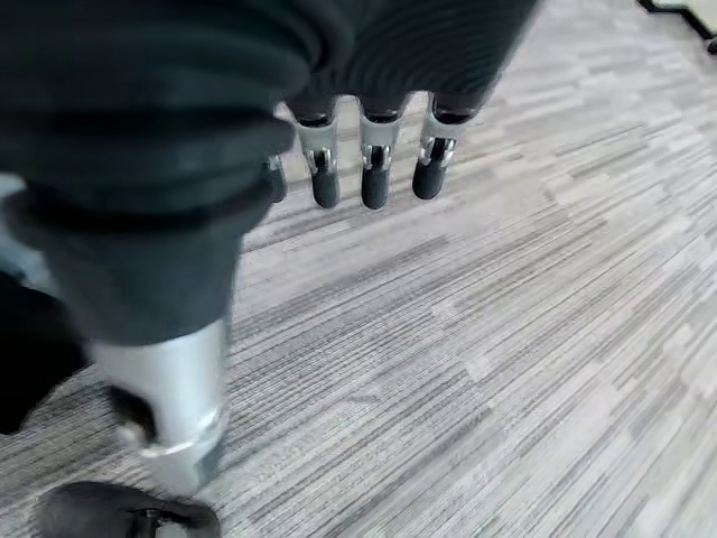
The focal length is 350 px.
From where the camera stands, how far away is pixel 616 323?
2.211ft

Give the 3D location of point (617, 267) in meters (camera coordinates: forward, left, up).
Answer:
(0.724, -0.563, 0.038)

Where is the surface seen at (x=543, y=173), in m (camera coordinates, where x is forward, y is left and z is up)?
(0.759, -0.432, 0.240)

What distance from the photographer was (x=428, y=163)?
16.1 cm

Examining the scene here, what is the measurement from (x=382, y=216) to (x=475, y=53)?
53.3cm

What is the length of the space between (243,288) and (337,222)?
18.7 cm

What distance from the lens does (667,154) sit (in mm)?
876

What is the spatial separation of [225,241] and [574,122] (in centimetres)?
102.3

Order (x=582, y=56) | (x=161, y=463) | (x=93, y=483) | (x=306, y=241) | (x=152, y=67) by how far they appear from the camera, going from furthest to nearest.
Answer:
(x=582, y=56)
(x=306, y=241)
(x=93, y=483)
(x=161, y=463)
(x=152, y=67)

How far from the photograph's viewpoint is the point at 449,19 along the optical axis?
0.069 metres

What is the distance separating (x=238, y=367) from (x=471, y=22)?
1.453 feet

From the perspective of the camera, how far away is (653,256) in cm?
76.3

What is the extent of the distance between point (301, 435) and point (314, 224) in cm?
30.7

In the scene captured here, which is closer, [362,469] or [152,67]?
[152,67]

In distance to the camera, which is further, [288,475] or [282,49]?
[288,475]

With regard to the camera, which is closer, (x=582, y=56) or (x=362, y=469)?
(x=362, y=469)

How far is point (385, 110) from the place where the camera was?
126 millimetres

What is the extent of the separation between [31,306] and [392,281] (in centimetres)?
43.5

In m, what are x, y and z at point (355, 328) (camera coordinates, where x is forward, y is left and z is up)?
(0.515, -0.022, -0.063)

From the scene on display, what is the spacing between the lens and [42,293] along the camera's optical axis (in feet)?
0.787

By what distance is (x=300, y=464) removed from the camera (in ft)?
1.437

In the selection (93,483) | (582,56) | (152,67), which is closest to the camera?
(152,67)

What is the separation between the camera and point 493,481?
50.5 cm
